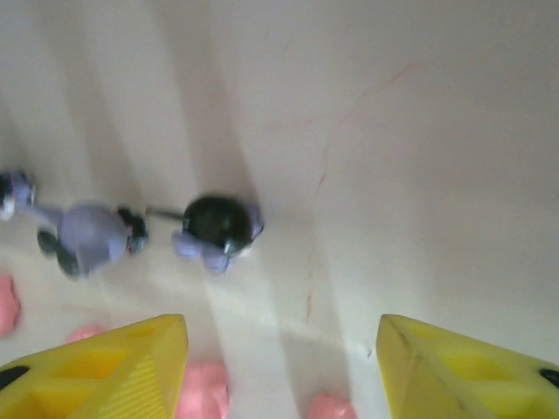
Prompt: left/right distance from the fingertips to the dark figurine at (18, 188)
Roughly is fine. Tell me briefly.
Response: Something like 17cm to the left.

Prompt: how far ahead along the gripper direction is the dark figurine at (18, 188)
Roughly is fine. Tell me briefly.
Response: About 13cm, forward only.

